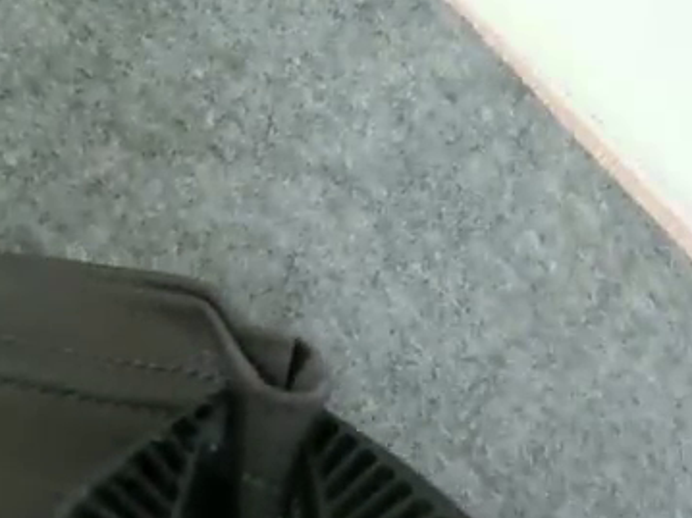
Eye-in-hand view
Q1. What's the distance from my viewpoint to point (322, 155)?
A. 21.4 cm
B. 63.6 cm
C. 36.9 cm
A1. A

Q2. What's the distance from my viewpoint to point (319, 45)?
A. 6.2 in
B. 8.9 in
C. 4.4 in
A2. B

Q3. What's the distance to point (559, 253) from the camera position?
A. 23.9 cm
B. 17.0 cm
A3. A

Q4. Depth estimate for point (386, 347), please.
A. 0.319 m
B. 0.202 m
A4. B

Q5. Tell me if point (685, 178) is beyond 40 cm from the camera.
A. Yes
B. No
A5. B

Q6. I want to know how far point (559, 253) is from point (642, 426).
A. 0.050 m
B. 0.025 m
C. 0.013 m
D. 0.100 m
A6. A

